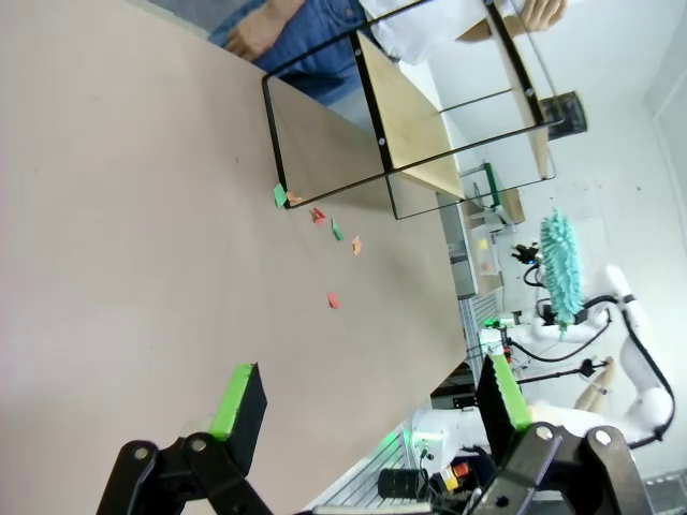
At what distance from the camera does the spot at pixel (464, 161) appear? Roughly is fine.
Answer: 259 centimeters
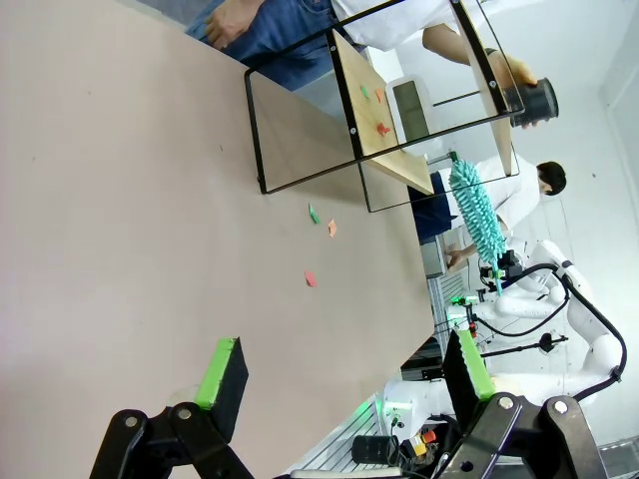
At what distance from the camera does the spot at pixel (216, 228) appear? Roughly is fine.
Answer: 41 centimeters
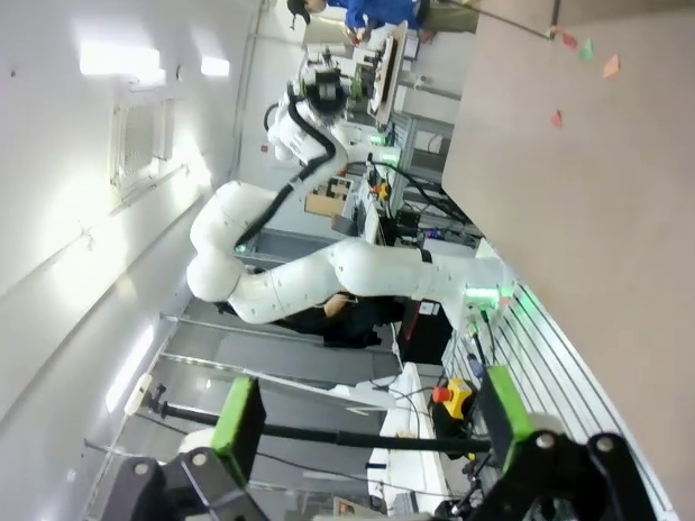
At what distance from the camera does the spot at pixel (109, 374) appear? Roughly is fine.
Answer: 262 centimeters
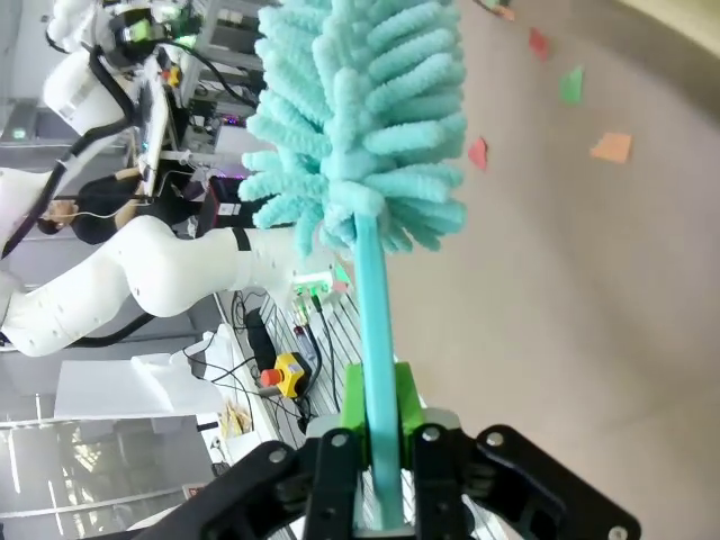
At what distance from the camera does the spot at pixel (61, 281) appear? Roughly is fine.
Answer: 53 centimeters
